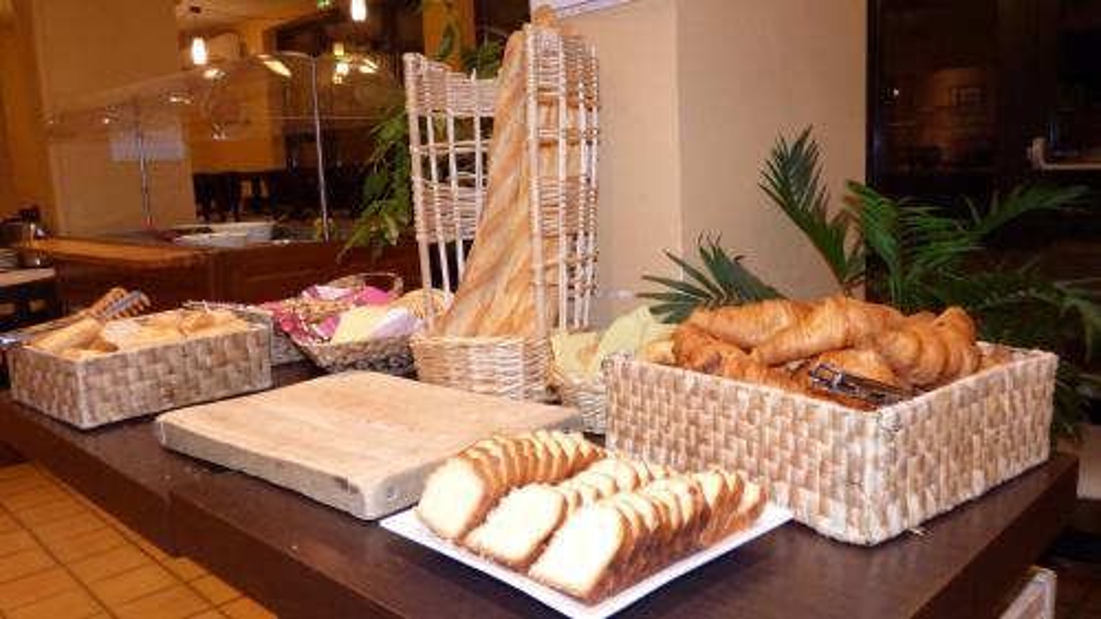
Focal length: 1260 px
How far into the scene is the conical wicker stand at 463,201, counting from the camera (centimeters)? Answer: 165.4 centimeters.
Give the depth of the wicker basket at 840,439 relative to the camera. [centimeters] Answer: 104.3 centimeters.
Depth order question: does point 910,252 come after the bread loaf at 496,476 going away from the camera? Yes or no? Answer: Yes.
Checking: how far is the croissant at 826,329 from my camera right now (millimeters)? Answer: 1152 millimeters.
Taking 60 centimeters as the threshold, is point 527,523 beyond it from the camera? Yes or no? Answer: Yes.
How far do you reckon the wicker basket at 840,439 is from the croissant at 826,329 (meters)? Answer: 0.141 meters.
